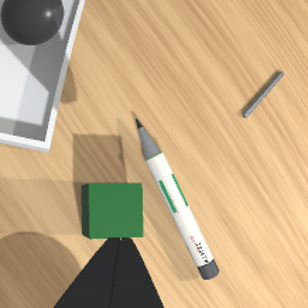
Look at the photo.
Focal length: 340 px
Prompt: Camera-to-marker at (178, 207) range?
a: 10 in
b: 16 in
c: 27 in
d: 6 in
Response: a

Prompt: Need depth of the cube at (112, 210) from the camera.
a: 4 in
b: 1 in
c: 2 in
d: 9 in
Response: d

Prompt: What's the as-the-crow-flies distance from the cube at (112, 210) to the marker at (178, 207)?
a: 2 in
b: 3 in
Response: a

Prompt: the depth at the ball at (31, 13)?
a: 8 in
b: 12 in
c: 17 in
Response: a

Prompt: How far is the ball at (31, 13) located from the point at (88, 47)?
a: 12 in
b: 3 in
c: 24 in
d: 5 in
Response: b

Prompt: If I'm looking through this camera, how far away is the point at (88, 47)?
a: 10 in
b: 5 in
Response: a

